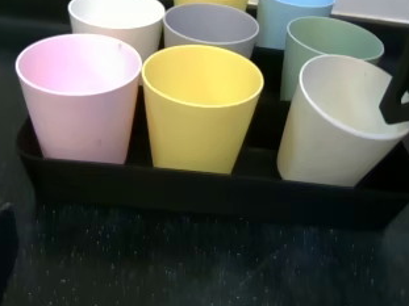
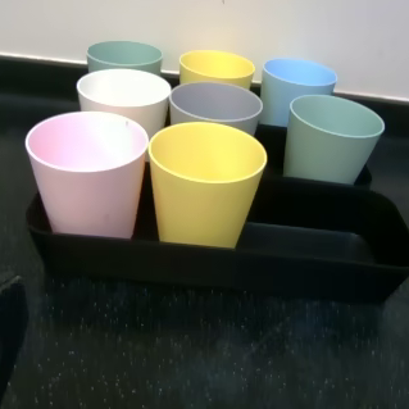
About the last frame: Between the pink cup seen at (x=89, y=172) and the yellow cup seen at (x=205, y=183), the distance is 66 millimetres.
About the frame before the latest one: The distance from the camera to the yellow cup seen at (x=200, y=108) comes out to 237 millimetres.
